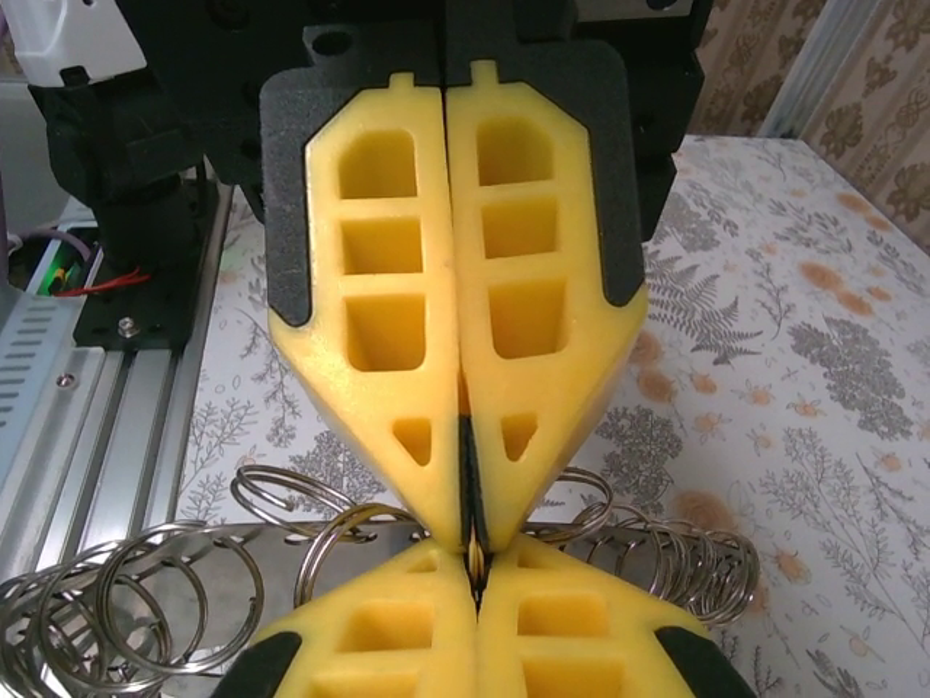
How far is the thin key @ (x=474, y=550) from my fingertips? approximately 1.4 cm
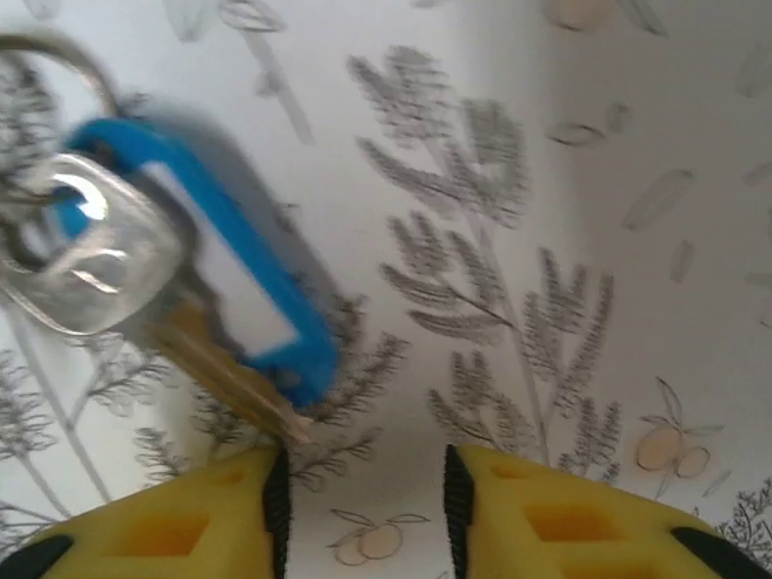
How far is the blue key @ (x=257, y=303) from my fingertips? approximately 3.8 cm
